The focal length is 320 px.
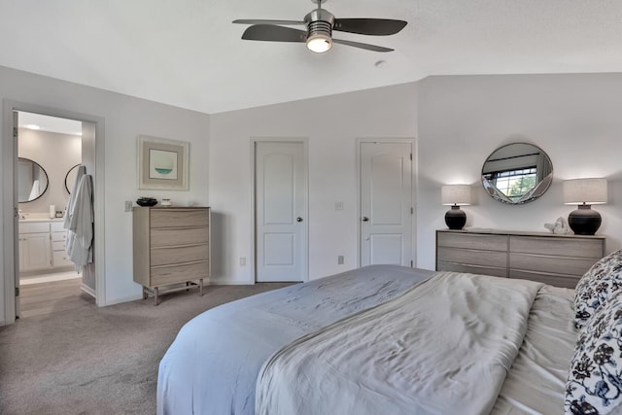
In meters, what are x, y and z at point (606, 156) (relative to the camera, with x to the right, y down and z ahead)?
(2.82, -0.48, 3.02)

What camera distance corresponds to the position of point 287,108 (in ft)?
13.7

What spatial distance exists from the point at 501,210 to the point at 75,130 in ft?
21.1

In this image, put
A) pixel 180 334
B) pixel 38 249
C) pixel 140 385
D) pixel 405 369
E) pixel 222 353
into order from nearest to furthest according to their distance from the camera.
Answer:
1. pixel 405 369
2. pixel 222 353
3. pixel 180 334
4. pixel 140 385
5. pixel 38 249

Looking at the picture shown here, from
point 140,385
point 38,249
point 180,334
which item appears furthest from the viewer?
point 38,249

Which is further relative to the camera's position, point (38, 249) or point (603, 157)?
point (38, 249)

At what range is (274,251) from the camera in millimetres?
4219

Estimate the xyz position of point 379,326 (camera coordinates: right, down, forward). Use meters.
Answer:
(0.24, 0.41, 1.11)

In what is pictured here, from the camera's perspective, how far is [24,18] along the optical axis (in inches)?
93.9

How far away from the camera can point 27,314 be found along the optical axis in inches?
118

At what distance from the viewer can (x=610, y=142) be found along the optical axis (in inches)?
119

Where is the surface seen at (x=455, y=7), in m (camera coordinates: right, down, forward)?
(1.05, -1.46, 2.31)

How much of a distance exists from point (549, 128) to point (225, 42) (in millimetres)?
3295

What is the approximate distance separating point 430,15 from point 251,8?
1382 mm

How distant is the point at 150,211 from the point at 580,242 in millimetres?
3978

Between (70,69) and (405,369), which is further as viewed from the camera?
(70,69)

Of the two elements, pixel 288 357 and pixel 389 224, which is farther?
pixel 389 224

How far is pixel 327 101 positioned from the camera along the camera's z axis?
4.17 meters

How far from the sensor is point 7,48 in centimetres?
258

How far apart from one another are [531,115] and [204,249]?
3.82 m

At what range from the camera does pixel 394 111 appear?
160 inches

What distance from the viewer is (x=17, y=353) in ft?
7.29

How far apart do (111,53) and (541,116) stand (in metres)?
4.22
